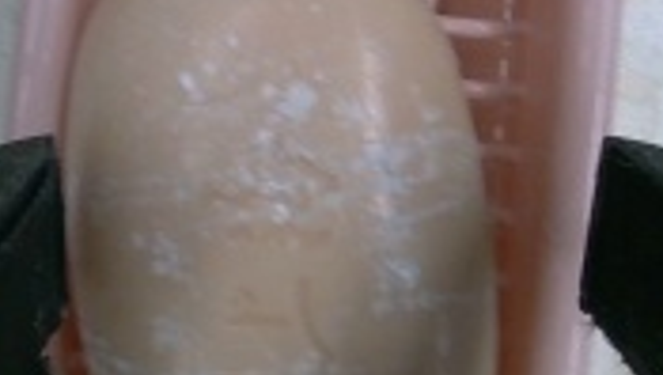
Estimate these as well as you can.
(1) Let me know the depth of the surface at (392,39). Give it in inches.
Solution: 4.2
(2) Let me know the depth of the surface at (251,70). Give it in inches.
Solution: 4.0
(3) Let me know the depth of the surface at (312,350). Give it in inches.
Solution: 4.1
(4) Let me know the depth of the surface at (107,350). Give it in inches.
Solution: 4.1
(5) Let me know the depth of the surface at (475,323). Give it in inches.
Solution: 4.4
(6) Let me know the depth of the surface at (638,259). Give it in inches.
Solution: 3.5
